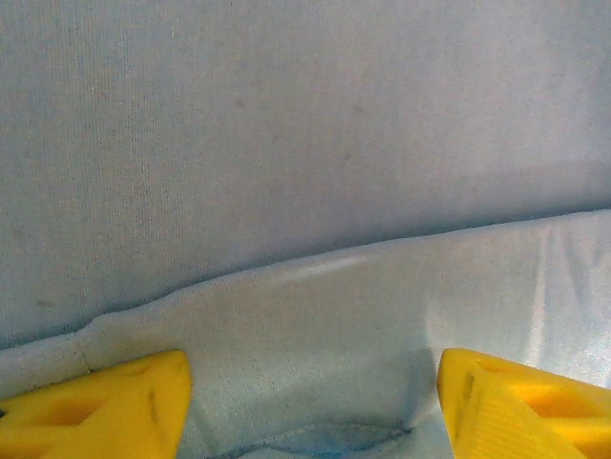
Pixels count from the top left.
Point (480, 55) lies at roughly 9.5 centimetres from the camera.
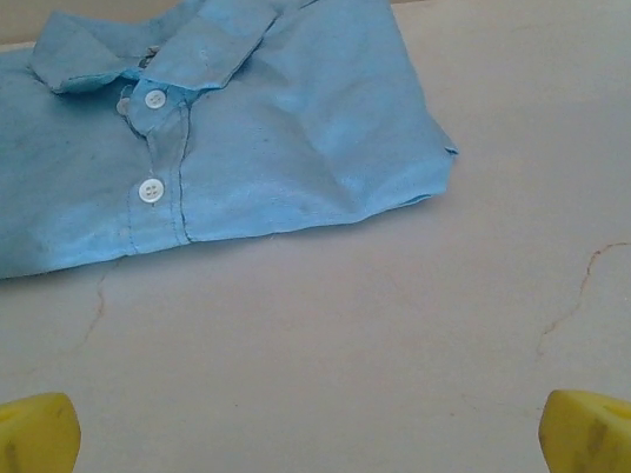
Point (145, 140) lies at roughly 24.5 centimetres from the camera.
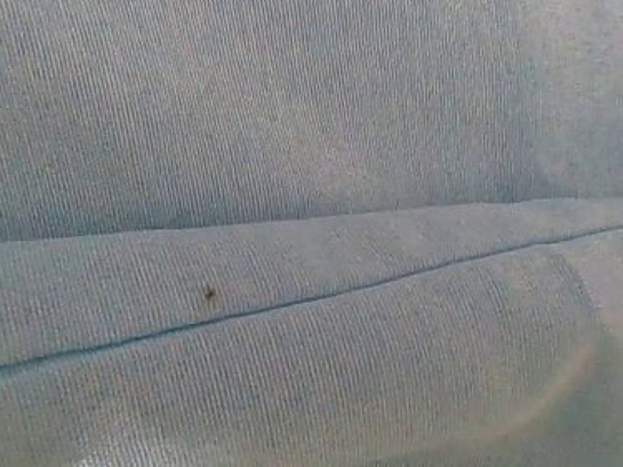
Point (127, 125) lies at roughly 8.7 centimetres from the camera.
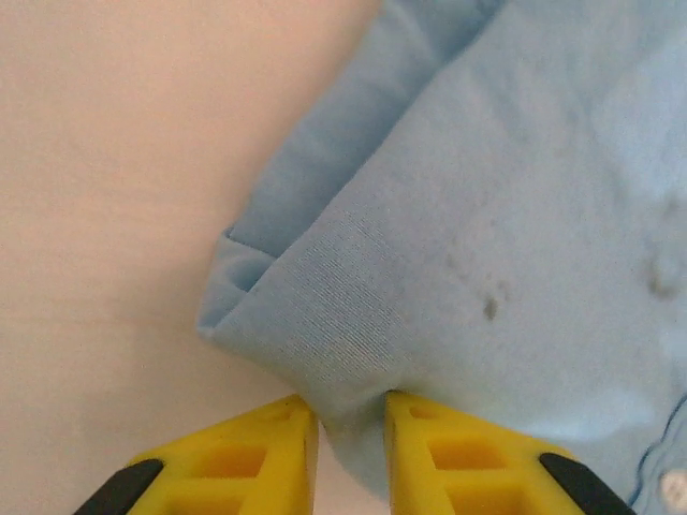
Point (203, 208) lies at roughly 12.3 centimetres from the camera.
